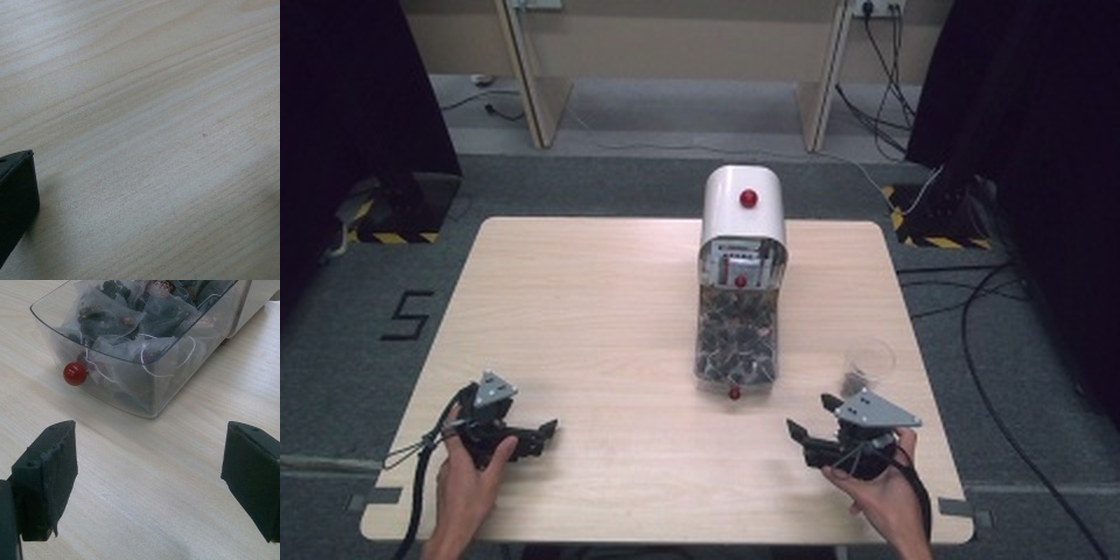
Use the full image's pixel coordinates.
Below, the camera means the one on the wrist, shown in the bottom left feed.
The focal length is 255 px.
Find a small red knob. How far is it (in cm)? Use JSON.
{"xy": [75, 372], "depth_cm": 18.4}
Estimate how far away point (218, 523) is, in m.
0.15
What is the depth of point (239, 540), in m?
0.14
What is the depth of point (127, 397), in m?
0.18
